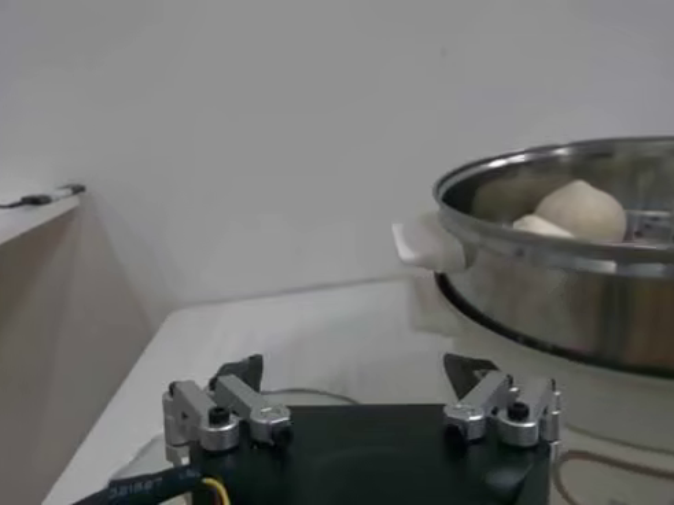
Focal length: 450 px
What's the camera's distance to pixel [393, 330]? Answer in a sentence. The scene depth at pixel [393, 330] is 23.2 in.
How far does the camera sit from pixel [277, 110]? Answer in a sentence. Pixel [277, 110] is at a depth of 24.9 in.
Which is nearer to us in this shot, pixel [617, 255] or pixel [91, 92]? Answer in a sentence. Comparing how far pixel [617, 255] and pixel [91, 92] are from the camera, the nearer is pixel [617, 255].
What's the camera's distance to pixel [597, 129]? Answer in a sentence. From the viewpoint of this photo, pixel [597, 129] is 25.6 in away.
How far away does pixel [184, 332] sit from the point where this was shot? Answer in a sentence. The camera's distance to pixel [184, 332] comes out to 25.7 in.
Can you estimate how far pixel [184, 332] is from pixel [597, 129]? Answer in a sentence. Pixel [184, 332] lies at a distance from pixel [597, 129] of about 26.2 in.
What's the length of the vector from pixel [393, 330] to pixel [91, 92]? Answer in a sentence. Going straight from pixel [393, 330] to pixel [91, 92] covers 20.7 in.
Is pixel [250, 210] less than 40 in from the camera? Yes
